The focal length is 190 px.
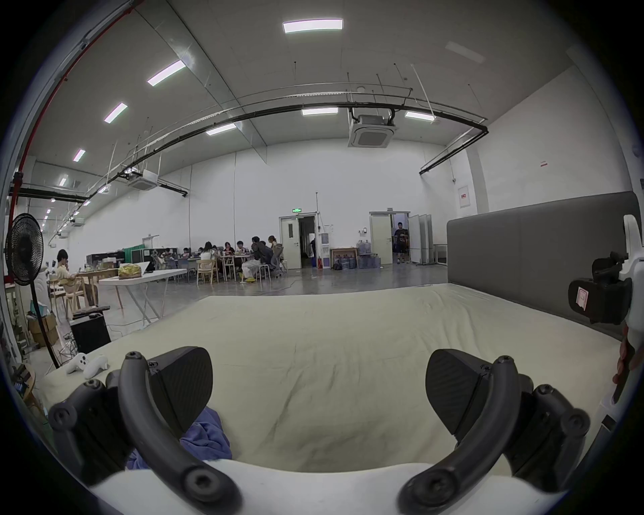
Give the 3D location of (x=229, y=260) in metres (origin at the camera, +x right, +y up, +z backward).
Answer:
(-2.750, -0.064, -5.256)

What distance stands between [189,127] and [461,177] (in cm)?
1059.1

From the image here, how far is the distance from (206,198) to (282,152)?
152.66 inches

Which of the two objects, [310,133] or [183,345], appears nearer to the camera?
[183,345]

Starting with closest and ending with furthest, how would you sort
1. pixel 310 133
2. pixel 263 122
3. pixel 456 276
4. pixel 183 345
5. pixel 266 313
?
pixel 183 345 → pixel 266 313 → pixel 456 276 → pixel 263 122 → pixel 310 133

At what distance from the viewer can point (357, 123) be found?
10.972 ft

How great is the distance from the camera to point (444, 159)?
5169mm

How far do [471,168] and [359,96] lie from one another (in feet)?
17.559

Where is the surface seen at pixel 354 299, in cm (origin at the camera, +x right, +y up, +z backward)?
(20.0, -25.7, -115.7)

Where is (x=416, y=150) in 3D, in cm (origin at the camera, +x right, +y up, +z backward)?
(415.9, 478.0, -692.5)

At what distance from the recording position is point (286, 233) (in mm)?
7360

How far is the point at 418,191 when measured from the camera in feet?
23.370

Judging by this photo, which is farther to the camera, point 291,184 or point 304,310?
point 291,184

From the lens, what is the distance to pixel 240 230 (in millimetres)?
7227

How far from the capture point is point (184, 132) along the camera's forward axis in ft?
14.085

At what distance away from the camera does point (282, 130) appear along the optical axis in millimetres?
6033

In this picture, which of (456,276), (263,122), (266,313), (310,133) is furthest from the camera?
(310,133)

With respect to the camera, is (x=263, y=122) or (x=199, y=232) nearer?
(x=263, y=122)

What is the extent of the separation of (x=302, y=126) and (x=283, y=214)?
3.488 m

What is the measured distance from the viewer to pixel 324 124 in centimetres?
588.4

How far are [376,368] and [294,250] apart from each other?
7106 mm

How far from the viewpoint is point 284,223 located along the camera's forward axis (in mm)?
7319

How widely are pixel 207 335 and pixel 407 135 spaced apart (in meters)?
8.900
